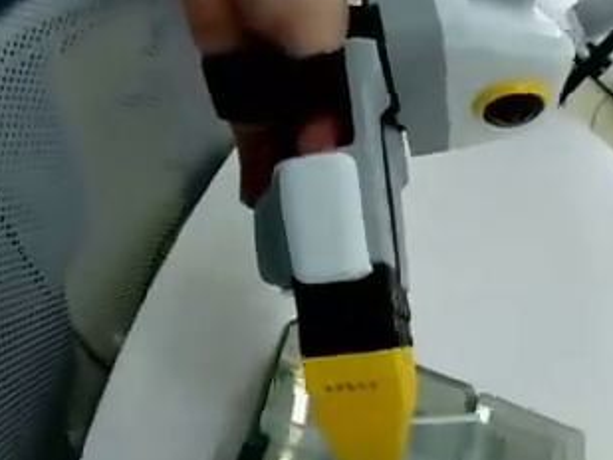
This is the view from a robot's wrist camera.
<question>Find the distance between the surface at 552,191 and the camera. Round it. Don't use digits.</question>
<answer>forty-six centimetres</answer>
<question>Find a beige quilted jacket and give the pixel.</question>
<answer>beige quilted jacket not found</answer>
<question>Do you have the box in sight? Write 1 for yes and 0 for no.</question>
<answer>1</answer>
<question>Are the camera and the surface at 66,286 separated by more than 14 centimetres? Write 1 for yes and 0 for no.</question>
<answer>1</answer>
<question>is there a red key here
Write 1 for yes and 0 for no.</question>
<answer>0</answer>
